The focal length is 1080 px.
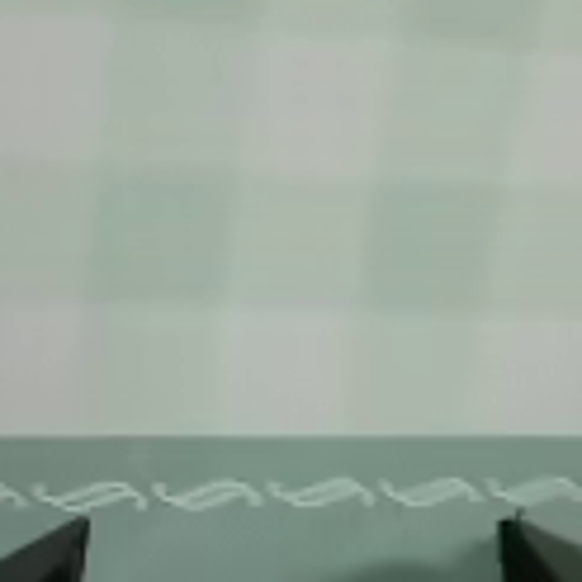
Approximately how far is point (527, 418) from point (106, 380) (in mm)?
136

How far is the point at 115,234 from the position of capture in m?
0.312

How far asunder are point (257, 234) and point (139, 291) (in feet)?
0.126

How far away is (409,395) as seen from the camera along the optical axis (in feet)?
1.119

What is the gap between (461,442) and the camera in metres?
0.349

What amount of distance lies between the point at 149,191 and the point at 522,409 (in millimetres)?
139

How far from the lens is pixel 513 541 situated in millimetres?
188

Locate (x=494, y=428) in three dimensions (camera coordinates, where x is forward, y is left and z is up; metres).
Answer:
(0.349, -0.066, -0.044)

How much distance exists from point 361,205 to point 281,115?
3.6 centimetres

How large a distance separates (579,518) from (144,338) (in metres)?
0.160

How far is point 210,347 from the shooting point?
0.325 metres

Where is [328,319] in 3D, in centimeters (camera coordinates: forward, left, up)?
(33.0, -1.2, -0.9)

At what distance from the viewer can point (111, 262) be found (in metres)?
0.314

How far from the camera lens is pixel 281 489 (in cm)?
34.1

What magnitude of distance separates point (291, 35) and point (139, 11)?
1.66 inches

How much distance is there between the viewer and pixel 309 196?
12.59 inches

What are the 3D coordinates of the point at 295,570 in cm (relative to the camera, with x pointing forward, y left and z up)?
(34.6, -0.2, -9.0)

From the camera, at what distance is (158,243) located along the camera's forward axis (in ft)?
1.033
